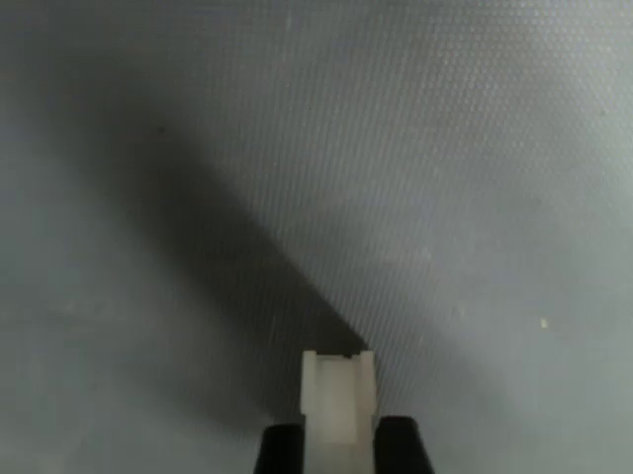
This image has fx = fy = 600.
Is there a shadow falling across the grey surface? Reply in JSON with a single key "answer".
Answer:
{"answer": "yes"}
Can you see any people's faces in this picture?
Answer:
No, there are no faces in view.
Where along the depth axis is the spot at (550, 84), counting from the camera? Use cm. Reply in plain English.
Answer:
Depth: 8.2 cm.
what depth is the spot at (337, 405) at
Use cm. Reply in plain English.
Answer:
Looks like 9.6 cm.
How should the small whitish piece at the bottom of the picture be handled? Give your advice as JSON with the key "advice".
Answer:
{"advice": "Hold it gently by its sides and avoid squeezing hard, so the raised edges at its end aren't bent or chipped."}
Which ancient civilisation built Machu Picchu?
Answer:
The Inca
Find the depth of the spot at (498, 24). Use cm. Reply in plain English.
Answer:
Depth: 7.8 cm.
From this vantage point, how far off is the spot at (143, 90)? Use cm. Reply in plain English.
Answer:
The spot at (143, 90) sits about 8.3 cm away.
